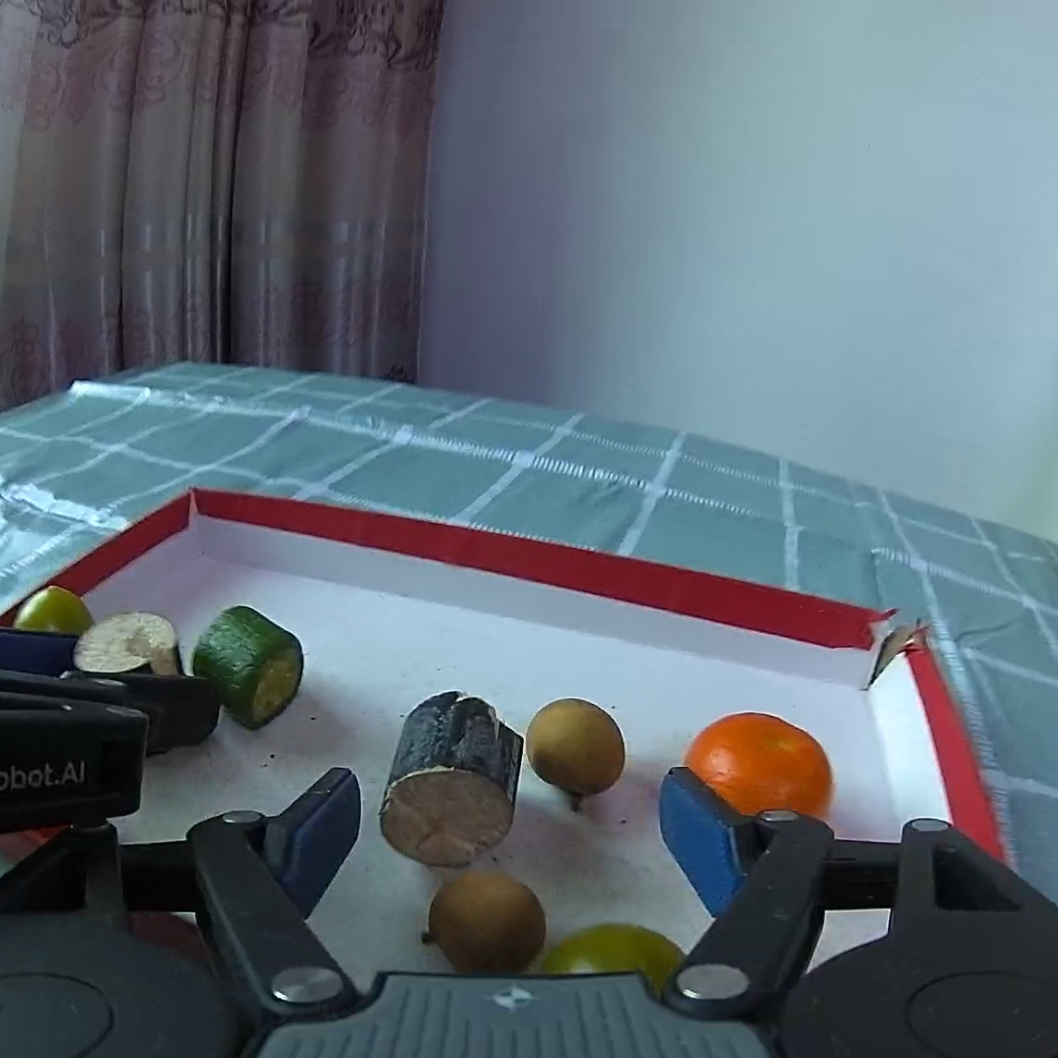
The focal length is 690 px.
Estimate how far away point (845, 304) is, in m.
0.852
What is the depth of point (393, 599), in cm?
28.5
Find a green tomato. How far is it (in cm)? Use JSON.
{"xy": [54, 611], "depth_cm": 19.4}
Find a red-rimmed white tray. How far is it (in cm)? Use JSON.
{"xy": [403, 611], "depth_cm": 27.8}
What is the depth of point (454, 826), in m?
0.165
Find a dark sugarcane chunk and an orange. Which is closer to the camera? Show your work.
Dark sugarcane chunk: pixel (454, 773), depth ~ 15.7 cm
Orange: pixel (757, 760), depth ~ 17.9 cm
Compare the depths: 15.7 < 17.9
Closer to the camera: dark sugarcane chunk
